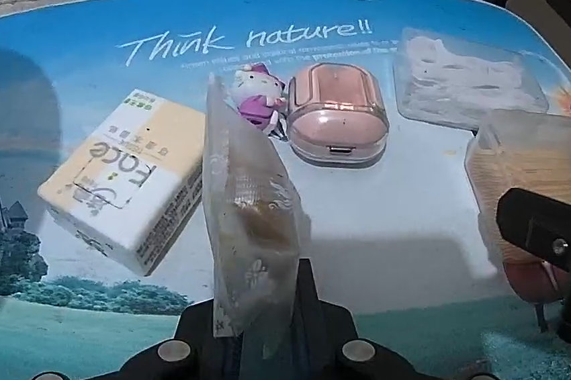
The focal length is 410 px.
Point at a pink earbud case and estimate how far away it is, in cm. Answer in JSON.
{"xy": [339, 123], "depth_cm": 15.5}
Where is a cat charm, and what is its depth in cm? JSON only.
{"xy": [258, 103], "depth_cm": 17.1}
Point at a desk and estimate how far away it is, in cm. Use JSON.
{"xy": [403, 248], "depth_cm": 14.7}
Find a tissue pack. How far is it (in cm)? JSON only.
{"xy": [127, 187], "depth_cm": 13.3}
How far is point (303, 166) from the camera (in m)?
0.171
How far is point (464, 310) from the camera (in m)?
0.130
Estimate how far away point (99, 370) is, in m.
0.113
